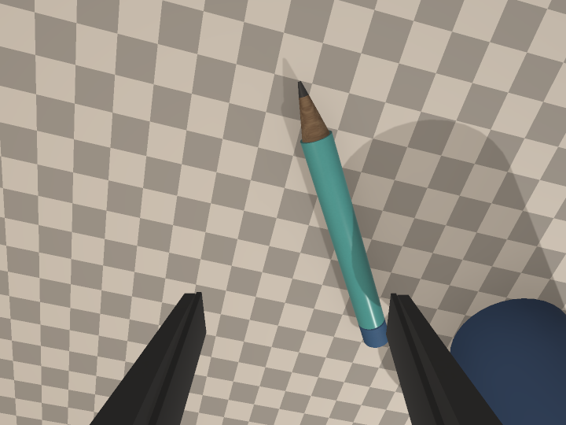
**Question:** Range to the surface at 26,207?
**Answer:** Estimated at 0.207 m.

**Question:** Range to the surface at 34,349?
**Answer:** Estimated at 0.248 m.

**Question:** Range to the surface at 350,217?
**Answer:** Estimated at 0.193 m.

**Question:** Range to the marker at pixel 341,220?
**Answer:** Estimated at 0.191 m.

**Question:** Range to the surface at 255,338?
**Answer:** Estimated at 0.242 m.

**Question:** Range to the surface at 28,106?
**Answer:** Estimated at 0.185 m.

